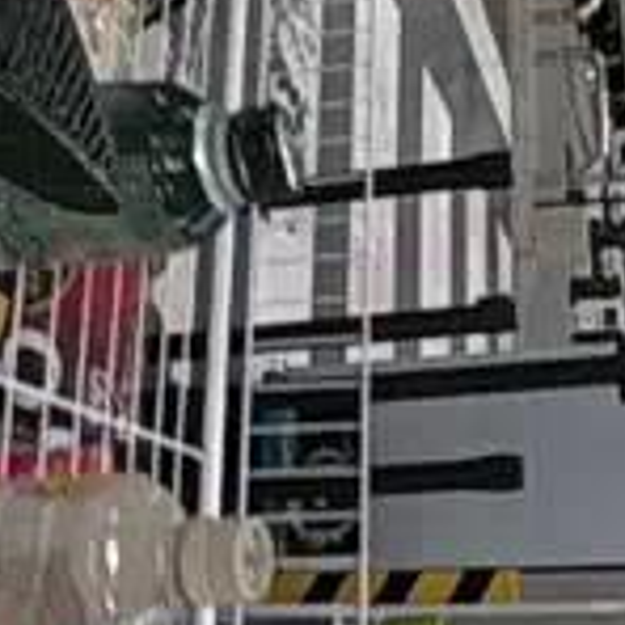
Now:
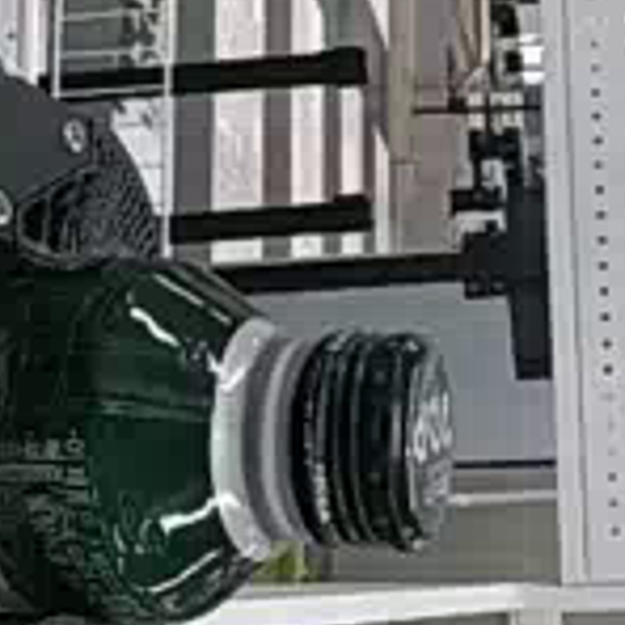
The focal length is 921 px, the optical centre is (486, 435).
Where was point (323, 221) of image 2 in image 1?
[461, 325]
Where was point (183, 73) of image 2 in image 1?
[326, 183]
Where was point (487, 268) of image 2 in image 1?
out of view
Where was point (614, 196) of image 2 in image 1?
out of view
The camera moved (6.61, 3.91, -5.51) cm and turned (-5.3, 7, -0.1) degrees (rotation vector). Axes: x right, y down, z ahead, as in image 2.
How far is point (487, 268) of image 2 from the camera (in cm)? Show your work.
Match in image 1: out of view, so can't triangulate
Depth by eye ≈ 147.9 cm
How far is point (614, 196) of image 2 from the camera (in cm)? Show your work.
Match in image 1: out of view, so can't triangulate
Depth by eye ≈ 55.8 cm
